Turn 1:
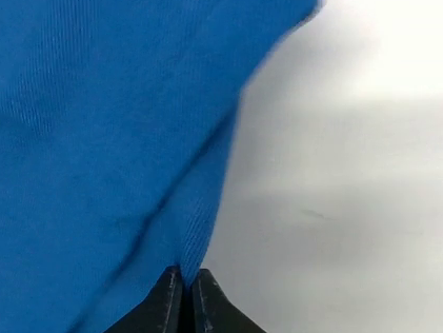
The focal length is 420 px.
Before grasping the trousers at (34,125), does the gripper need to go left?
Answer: Yes.
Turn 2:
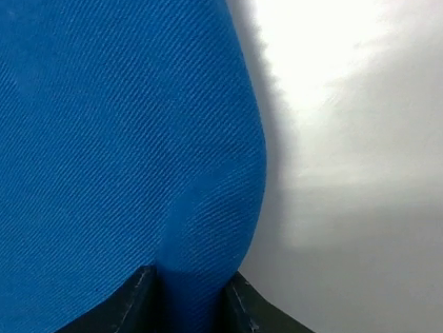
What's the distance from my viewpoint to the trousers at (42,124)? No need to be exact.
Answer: It's about 15 cm away.
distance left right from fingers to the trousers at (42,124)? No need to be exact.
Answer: From here, 5 cm left.
